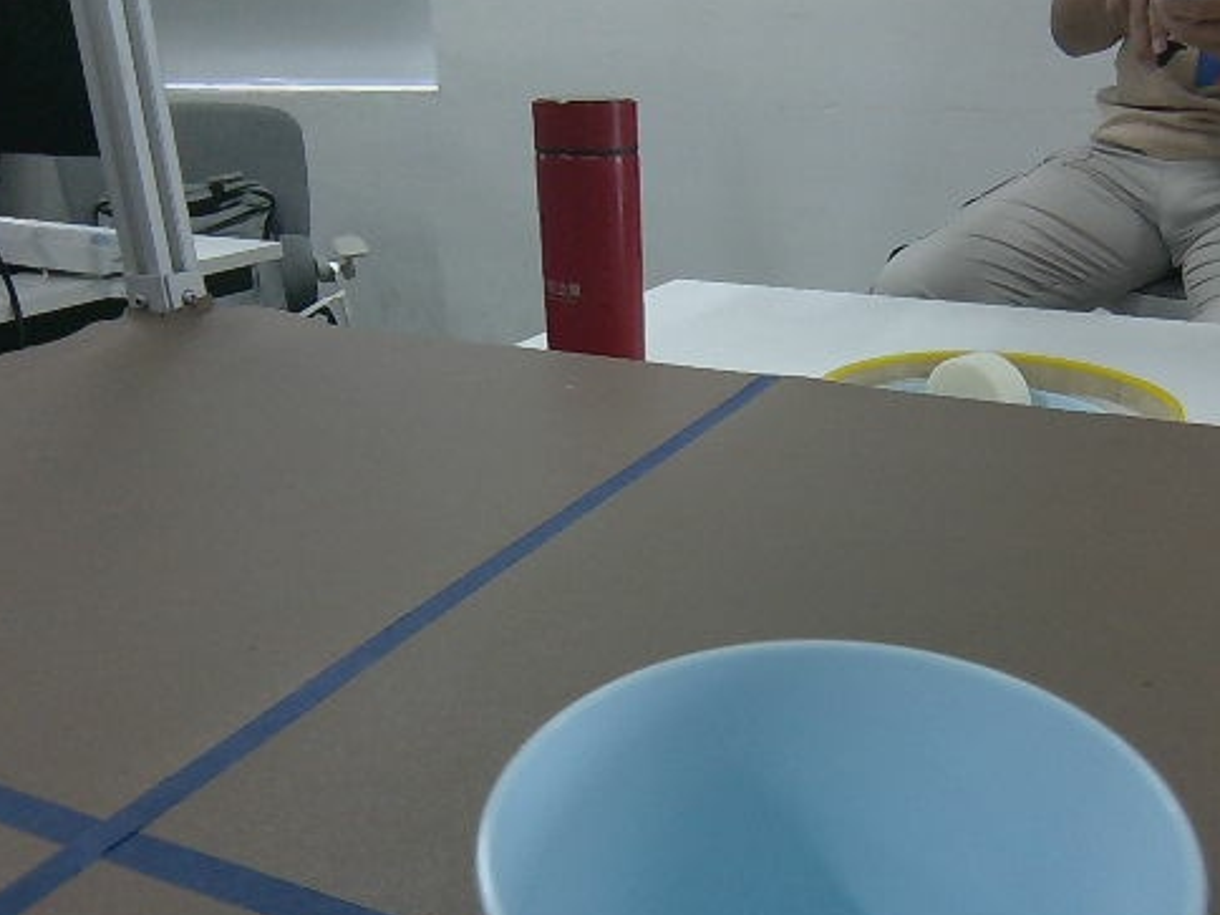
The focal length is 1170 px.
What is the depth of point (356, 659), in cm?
33.1
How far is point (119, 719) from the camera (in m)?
0.302
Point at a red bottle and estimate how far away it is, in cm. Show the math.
Location: (588, 185)
Opposite edges: (540, 231), (639, 227)
Span in pixels = √((639 - 540)² + (231 - 227)²) = 99 px
True span ≈ 6.0 cm
Depth = focal length × true span / span in pixels = 1170 × 6.0 / 99 = 70.9 cm
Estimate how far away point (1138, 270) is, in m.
1.454
